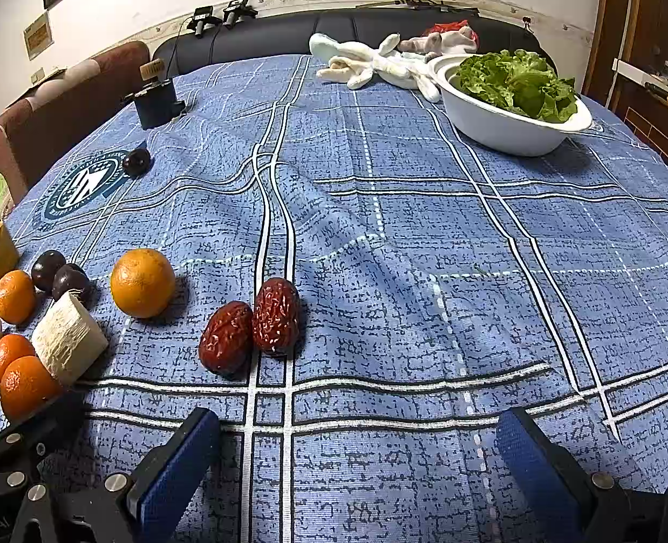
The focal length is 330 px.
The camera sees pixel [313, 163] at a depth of 226 millimetres.
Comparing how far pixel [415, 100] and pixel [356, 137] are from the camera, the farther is pixel [415, 100].
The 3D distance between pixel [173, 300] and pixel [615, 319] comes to 225 millimetres.
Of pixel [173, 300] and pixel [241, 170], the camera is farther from pixel [241, 170].
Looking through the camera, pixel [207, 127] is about 290 millimetres away.
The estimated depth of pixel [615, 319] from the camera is 124 millimetres.
